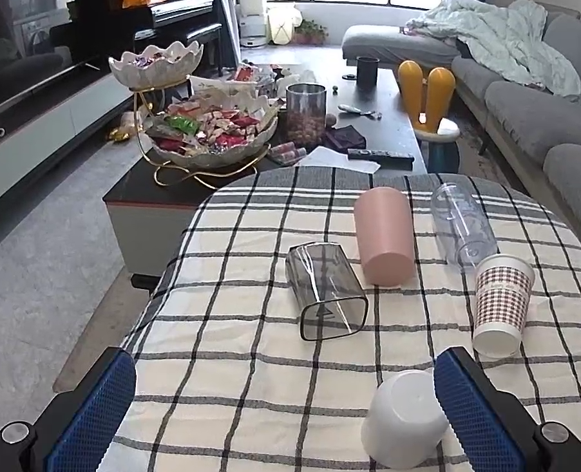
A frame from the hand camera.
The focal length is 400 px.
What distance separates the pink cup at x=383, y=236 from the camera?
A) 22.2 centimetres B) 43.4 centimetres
B) 43.4 centimetres
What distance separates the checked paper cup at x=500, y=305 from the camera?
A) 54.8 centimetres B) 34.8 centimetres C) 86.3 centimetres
B) 34.8 centimetres
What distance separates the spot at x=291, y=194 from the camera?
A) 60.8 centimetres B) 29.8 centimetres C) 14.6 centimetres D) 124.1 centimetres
A) 60.8 centimetres
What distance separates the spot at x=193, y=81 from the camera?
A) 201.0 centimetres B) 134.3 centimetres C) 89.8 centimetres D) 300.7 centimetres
C) 89.8 centimetres
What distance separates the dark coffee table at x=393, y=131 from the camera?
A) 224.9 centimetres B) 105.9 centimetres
B) 105.9 centimetres
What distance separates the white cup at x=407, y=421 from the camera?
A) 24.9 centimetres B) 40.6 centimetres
A) 24.9 centimetres
